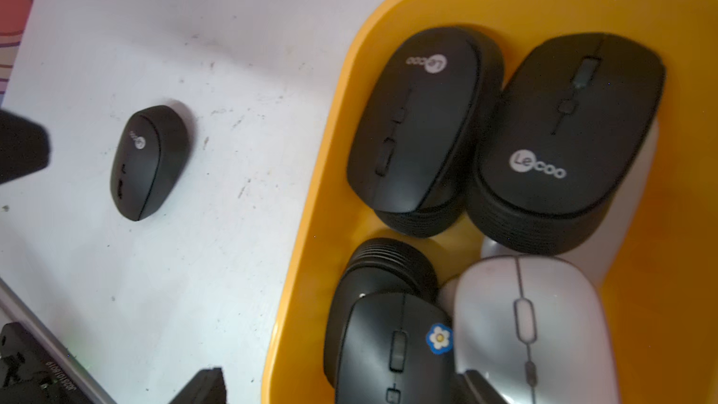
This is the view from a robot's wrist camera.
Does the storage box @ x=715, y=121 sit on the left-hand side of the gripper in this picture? No
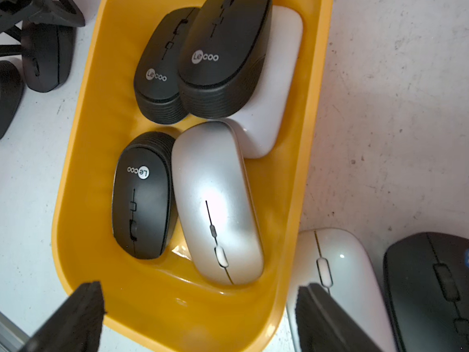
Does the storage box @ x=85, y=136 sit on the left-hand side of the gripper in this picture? Yes
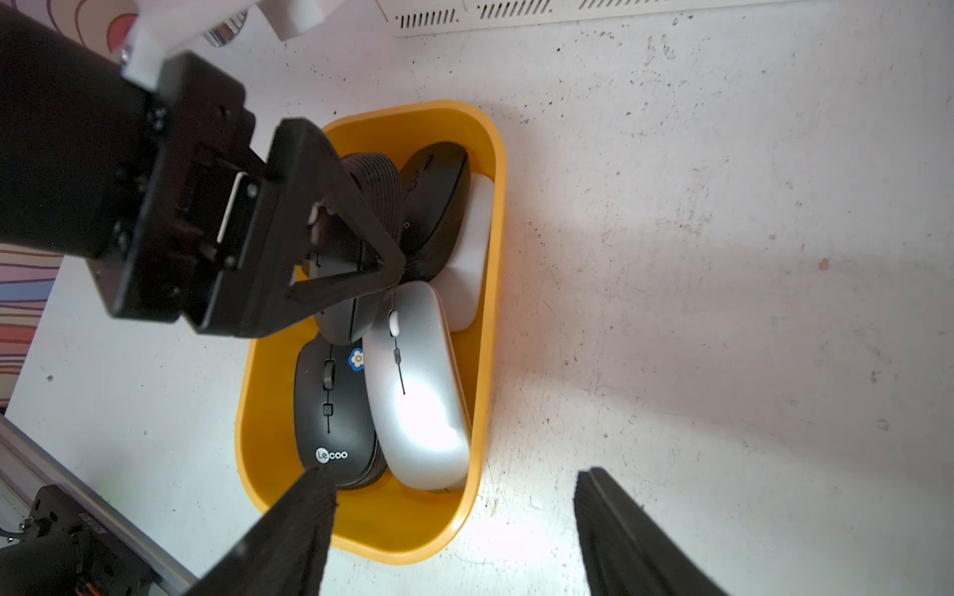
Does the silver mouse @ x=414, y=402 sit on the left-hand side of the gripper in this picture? Yes
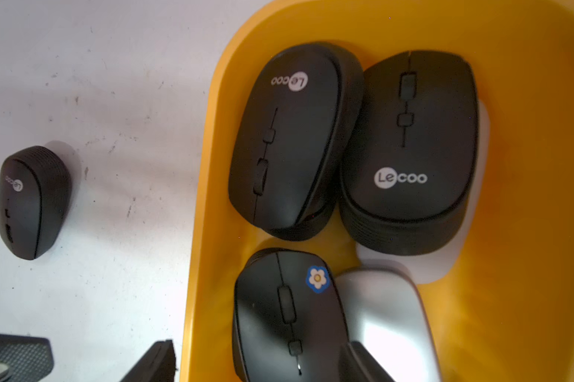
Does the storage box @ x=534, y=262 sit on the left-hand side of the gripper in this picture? No
